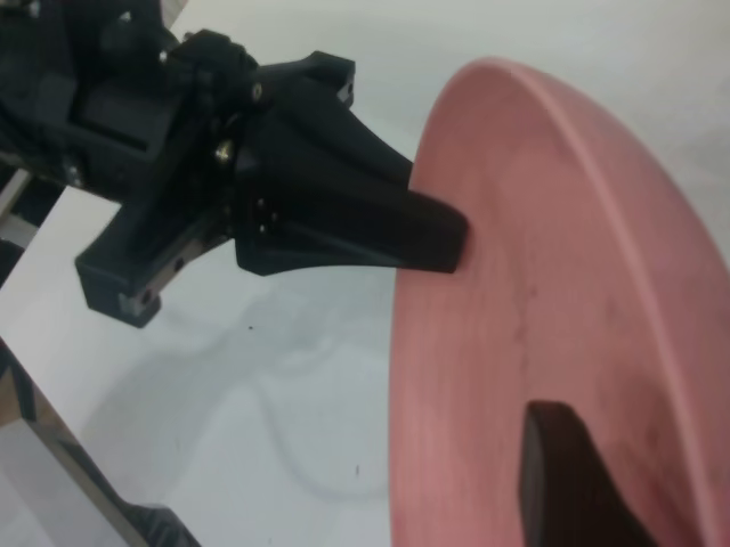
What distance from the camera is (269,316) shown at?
495 mm

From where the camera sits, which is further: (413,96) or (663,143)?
(413,96)

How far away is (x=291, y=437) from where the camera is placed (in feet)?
1.44

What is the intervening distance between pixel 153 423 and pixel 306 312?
0.15 metres

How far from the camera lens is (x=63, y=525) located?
1099 millimetres

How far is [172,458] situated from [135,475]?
1.51 inches

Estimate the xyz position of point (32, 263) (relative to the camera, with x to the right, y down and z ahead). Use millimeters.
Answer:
(-346, -17, 742)

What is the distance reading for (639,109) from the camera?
15.45 inches

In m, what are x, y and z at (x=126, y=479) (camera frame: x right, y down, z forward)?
(-0.171, 0.147, 0.512)

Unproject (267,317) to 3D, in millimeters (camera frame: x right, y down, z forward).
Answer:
(-66, 27, 496)

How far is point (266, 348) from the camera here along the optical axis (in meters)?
0.48

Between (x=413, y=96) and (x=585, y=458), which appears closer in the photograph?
(x=585, y=458)

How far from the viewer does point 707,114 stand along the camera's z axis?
367mm

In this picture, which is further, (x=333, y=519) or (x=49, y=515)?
(x=49, y=515)

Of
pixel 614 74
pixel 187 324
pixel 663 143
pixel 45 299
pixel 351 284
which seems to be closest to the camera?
pixel 663 143

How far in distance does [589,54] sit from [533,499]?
37.9 centimetres

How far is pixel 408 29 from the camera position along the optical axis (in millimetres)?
539

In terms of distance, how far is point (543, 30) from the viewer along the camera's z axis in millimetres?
459

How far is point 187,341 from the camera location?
1.760 ft

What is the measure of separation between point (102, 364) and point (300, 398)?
229mm

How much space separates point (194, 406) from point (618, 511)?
44.4 cm

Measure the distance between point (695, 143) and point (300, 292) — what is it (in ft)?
0.86

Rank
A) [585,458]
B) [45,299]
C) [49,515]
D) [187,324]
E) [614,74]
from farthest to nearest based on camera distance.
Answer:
1. [49,515]
2. [45,299]
3. [187,324]
4. [614,74]
5. [585,458]
